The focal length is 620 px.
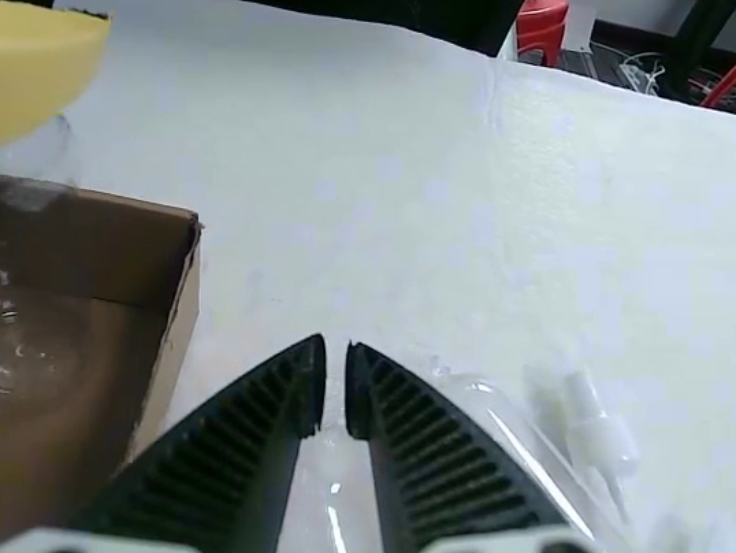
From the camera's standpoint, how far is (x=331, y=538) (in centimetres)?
20.1

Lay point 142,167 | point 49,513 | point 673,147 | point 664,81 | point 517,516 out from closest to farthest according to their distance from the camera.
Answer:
point 517,516 → point 49,513 → point 142,167 → point 673,147 → point 664,81

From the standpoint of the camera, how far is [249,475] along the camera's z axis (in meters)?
0.10

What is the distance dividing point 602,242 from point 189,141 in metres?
0.23

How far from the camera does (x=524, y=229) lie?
33.3cm

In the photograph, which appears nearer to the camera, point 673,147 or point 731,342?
point 731,342

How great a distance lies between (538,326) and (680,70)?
1.52 m

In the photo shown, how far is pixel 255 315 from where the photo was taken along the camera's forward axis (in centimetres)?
25.5

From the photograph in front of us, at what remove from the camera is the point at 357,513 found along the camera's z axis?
0.685 feet

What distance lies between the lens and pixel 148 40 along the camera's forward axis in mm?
380

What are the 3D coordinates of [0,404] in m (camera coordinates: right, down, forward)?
(-0.125, 0.044, 0.209)

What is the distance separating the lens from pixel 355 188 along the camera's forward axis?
1.073 ft

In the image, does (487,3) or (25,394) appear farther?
(487,3)

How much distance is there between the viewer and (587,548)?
3.02 inches

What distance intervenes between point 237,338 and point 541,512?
175 millimetres

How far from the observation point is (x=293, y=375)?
0.412 ft

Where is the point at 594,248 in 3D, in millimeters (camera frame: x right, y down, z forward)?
(122, -15, 334)

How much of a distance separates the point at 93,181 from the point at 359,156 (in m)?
0.14

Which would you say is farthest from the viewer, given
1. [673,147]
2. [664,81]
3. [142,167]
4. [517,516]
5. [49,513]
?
[664,81]

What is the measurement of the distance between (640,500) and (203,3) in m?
0.39

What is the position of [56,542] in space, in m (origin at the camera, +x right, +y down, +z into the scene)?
(-0.038, 0.033, 0.075)

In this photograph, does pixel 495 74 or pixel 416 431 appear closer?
pixel 416 431

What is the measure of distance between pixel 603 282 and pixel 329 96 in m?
0.20
